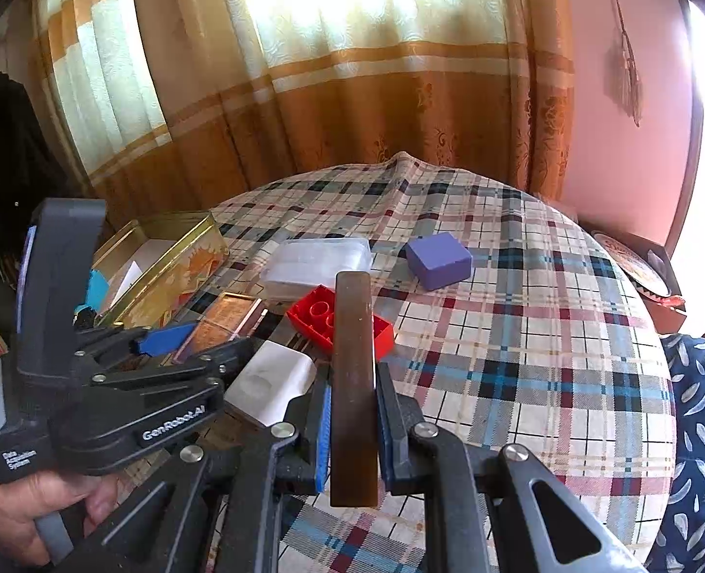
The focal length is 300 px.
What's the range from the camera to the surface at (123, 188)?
96.7 centimeters

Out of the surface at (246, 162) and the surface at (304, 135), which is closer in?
The surface at (304, 135)

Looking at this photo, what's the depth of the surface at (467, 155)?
57.9 centimeters

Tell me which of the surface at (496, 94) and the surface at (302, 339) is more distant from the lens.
The surface at (496, 94)

